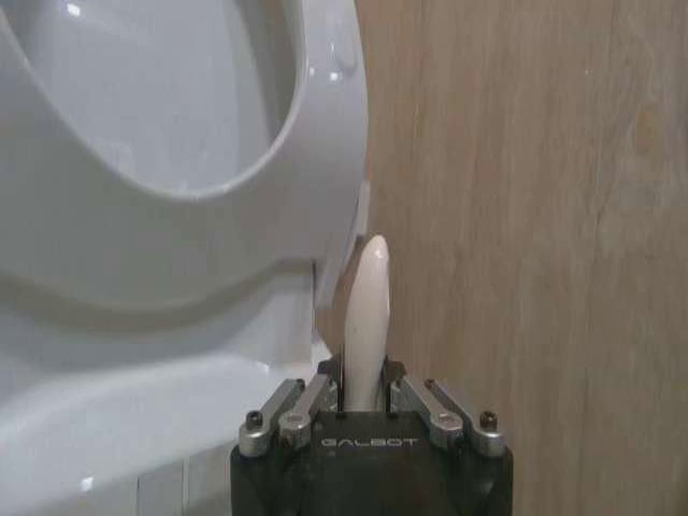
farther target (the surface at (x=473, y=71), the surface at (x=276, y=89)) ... the surface at (x=473, y=71)
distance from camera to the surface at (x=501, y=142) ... 546 millimetres
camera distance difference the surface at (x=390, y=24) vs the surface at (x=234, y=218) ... 445 millimetres
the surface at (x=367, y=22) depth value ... 745 millimetres
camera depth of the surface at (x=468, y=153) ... 582 millimetres
